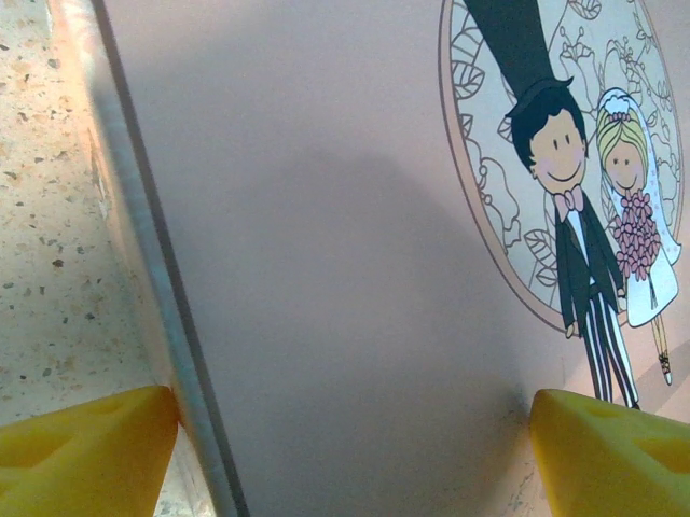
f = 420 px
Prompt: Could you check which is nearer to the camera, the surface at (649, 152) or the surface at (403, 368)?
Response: The surface at (403, 368).

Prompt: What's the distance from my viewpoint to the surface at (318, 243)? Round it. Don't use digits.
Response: Seven centimetres.

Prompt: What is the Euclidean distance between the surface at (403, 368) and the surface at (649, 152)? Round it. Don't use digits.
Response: Twelve centimetres.

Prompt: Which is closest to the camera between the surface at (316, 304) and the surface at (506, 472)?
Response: The surface at (316, 304).

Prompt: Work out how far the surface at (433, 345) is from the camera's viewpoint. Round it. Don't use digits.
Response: Nine centimetres.

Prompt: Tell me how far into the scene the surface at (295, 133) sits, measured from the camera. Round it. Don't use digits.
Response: Seven centimetres.

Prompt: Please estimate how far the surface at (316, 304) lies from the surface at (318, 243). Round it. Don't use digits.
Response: One centimetre.

